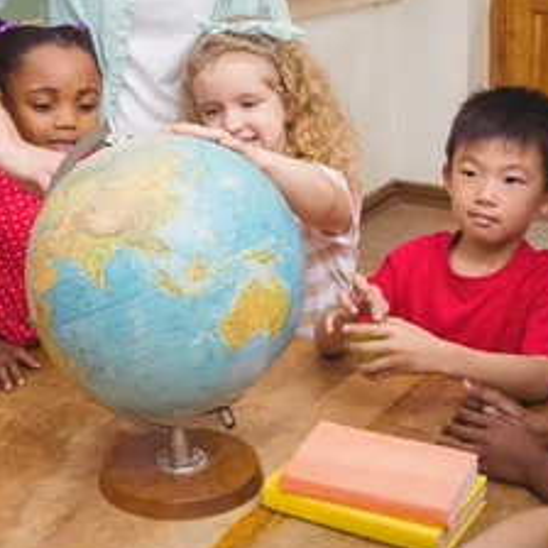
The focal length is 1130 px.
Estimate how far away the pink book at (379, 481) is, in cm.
151.3
